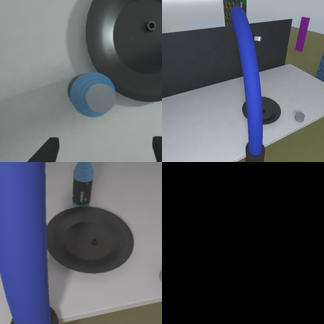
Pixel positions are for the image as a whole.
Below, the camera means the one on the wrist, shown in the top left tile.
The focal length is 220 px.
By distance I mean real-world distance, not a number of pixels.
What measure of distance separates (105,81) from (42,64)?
0.515 ft

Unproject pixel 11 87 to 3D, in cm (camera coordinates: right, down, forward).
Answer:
(-11.3, 1.1, 37.4)

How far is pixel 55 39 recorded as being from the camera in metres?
0.380

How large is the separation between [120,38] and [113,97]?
0.193 metres

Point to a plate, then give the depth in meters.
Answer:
(142, 50), 0.392 meters

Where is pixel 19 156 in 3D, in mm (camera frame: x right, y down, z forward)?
(-103, 127, 375)

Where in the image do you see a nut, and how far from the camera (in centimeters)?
(152,24), 38.8 centimeters

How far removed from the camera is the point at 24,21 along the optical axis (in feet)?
1.231

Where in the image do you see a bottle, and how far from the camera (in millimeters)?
[94,95], 221 millimeters

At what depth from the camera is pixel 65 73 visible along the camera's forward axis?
15.05 inches

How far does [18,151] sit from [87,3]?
10.91 inches

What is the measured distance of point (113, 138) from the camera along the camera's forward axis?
392 mm

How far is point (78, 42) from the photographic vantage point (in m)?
0.384

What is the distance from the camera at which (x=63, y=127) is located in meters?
0.382

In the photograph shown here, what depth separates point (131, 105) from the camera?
0.395 m

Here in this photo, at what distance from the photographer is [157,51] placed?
39.5 centimetres
